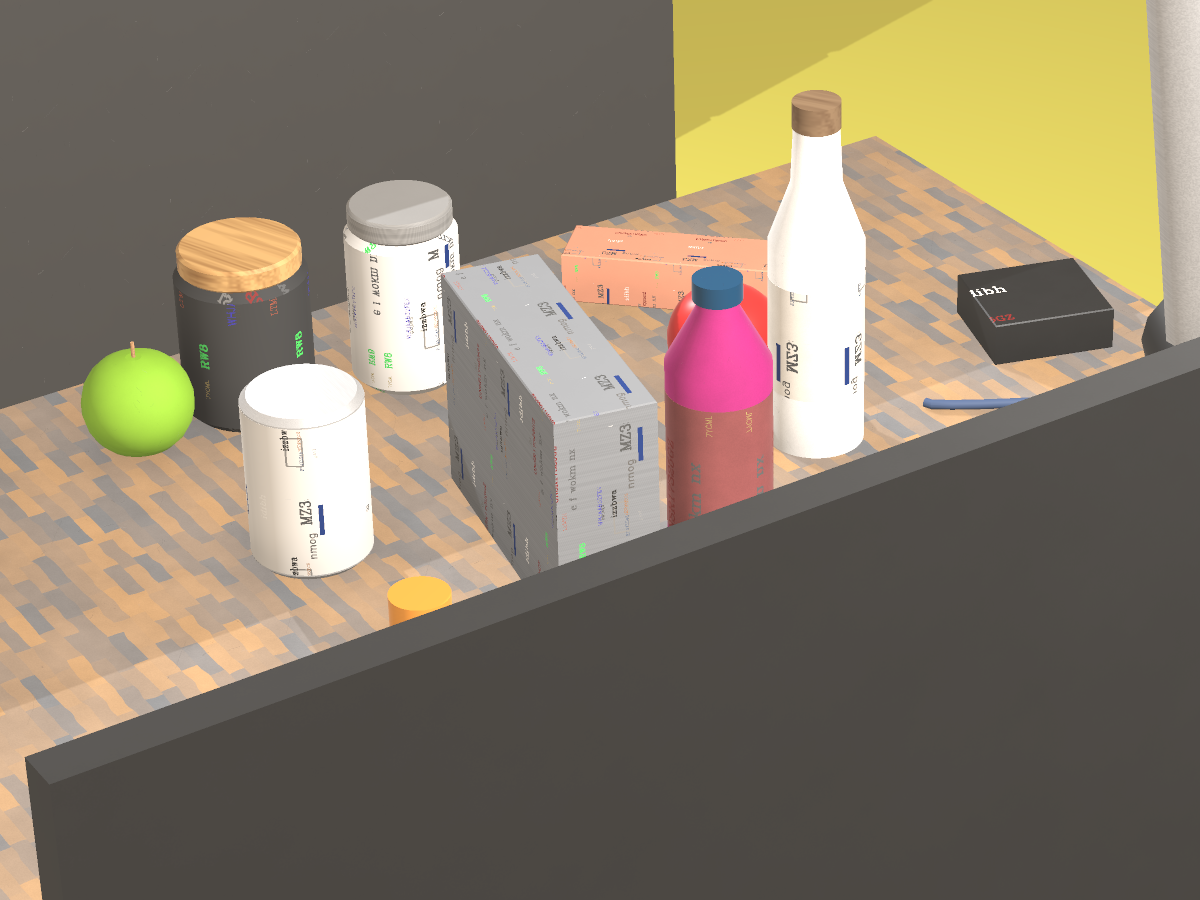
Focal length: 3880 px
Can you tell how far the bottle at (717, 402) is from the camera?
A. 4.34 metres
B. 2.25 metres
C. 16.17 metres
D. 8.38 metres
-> B. 2.25 metres
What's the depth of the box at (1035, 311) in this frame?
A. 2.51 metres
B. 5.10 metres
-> A. 2.51 metres
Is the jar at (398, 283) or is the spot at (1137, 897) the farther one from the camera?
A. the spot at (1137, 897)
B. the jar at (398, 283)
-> B. the jar at (398, 283)
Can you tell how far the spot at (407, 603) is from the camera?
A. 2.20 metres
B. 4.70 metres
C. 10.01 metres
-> A. 2.20 metres
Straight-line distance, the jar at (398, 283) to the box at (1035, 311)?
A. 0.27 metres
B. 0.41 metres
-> B. 0.41 metres
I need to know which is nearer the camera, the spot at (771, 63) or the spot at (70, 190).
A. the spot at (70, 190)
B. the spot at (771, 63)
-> A. the spot at (70, 190)
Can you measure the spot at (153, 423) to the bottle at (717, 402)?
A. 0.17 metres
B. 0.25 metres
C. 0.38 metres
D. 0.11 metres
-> C. 0.38 metres
